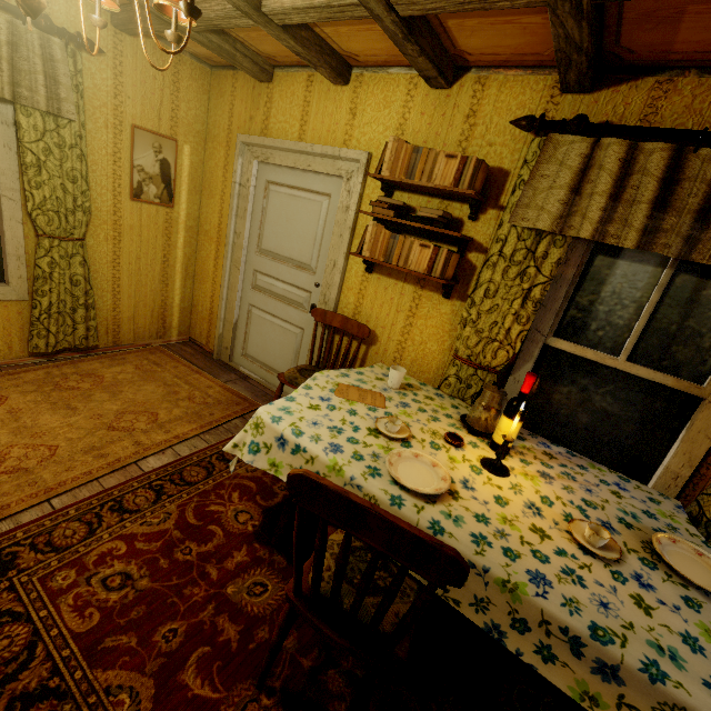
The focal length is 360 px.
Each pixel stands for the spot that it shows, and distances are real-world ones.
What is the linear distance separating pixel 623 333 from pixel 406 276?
4.74 feet

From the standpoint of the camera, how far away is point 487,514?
146 cm

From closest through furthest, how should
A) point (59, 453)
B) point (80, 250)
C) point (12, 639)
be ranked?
point (12, 639)
point (59, 453)
point (80, 250)

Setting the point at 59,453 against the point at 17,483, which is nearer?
the point at 17,483

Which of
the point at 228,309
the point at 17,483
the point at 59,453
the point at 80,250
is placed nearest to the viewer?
the point at 17,483

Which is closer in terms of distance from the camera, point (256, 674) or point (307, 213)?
point (256, 674)

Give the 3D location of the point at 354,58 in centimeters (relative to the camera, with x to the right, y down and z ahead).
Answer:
(0, -215, 257)

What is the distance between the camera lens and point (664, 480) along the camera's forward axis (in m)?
2.07

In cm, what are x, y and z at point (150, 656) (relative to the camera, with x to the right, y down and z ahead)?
(-85, 124, 147)

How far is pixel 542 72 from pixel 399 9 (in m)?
0.97

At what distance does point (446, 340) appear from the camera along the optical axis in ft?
8.72

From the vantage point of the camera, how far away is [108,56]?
2859mm

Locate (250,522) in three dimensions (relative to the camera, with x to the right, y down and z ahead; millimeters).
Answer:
(-645, 1028, 2186)

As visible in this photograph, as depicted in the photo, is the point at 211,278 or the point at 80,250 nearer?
the point at 80,250

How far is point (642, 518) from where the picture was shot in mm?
1699

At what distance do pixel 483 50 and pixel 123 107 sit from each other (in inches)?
116

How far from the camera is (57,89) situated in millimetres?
2576

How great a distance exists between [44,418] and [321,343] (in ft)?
6.90

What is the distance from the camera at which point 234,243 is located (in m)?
3.74

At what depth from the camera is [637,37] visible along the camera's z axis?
5.38ft

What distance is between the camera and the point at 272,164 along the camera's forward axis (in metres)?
3.35

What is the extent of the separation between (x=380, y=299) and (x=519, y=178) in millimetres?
1254

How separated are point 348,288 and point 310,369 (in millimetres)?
768
